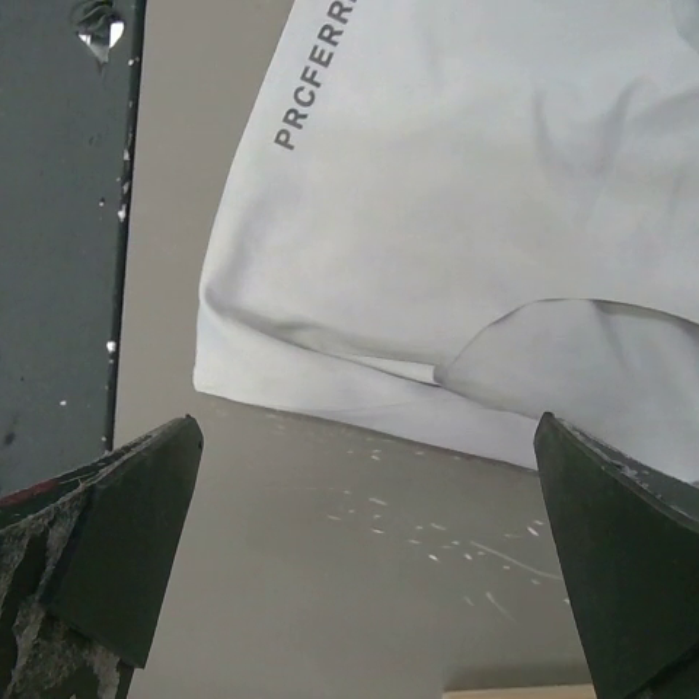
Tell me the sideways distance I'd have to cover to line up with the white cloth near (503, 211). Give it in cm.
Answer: 4.8 cm to the right.
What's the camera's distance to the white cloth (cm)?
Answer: 20.8 cm.
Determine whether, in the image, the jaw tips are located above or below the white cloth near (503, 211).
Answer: Below.
